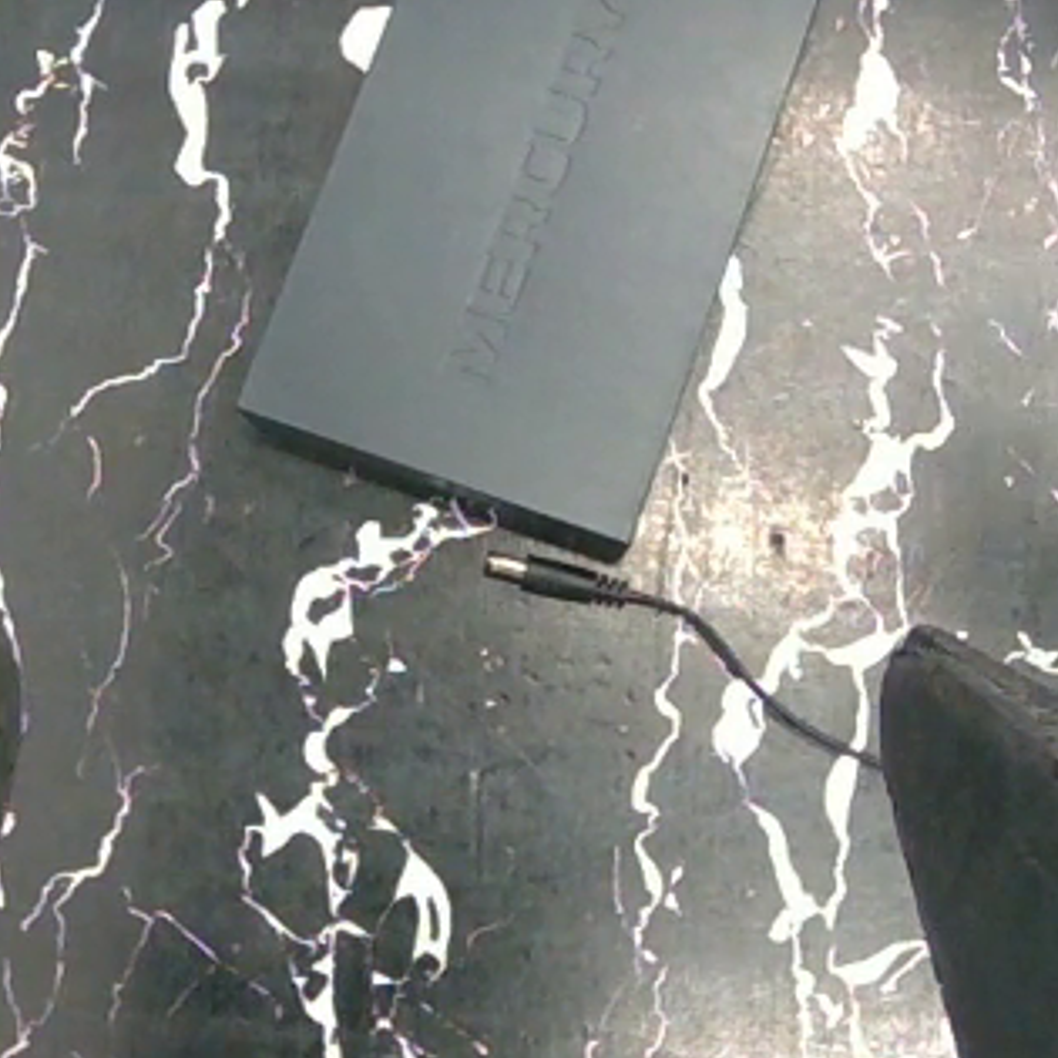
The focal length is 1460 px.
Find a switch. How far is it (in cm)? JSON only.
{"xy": [539, 179], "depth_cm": 35.0}
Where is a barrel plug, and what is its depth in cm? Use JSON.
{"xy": [552, 579], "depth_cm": 35.7}
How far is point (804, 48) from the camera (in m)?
0.378
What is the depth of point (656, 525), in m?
0.361
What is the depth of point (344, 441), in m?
0.343
